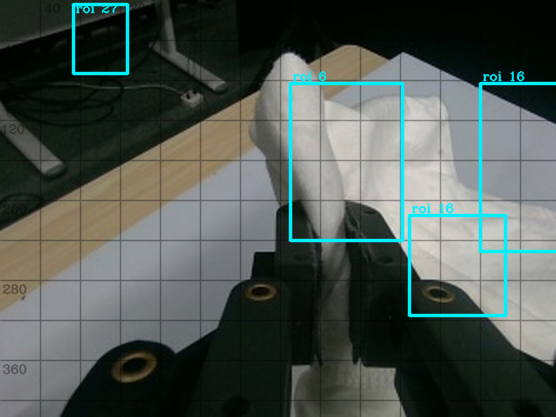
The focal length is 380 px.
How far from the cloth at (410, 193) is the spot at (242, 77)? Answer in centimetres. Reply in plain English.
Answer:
It's about 168.6 cm.
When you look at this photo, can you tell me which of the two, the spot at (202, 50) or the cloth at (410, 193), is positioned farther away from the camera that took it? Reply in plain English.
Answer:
Probably the spot at (202, 50).
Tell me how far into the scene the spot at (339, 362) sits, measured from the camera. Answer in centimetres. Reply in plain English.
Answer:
Roughly 9.3 cm.
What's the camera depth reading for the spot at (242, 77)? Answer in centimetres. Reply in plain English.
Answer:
It's 171.0 cm away.
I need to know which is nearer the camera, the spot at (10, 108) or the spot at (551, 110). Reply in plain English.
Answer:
The spot at (551, 110) is in front.
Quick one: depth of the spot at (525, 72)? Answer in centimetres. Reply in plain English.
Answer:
The camera is 64.2 cm from the spot at (525, 72).
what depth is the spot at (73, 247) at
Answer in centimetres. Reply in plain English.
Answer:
About 36.2 cm.
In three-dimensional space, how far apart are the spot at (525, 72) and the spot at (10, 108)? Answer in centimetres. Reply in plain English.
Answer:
Around 168.6 cm, point to point.
